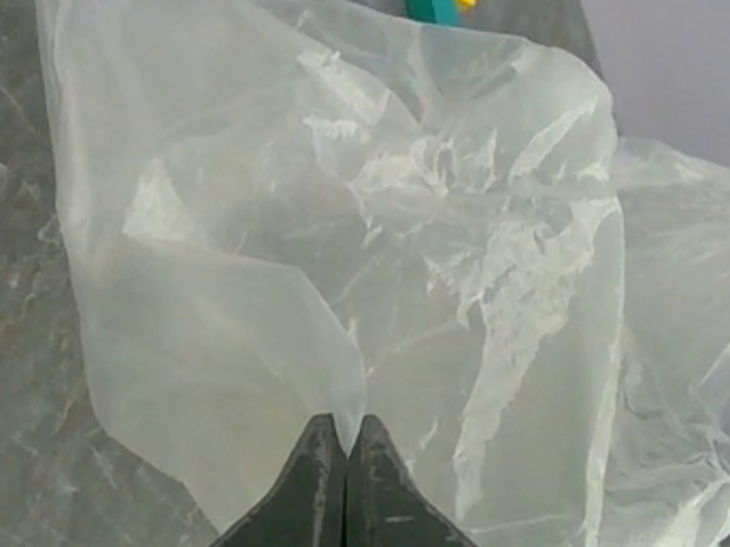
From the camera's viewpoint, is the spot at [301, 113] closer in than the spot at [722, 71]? Yes.
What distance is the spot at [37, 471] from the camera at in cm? 21.7 centimetres.
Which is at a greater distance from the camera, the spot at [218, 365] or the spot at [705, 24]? The spot at [705, 24].
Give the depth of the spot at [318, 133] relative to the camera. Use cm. 20.0 centimetres.
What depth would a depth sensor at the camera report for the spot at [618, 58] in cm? 71.2 centimetres.
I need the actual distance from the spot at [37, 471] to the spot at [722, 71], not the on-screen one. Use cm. 61.4 centimetres.
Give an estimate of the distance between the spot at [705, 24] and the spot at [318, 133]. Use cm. 56.2 centimetres.
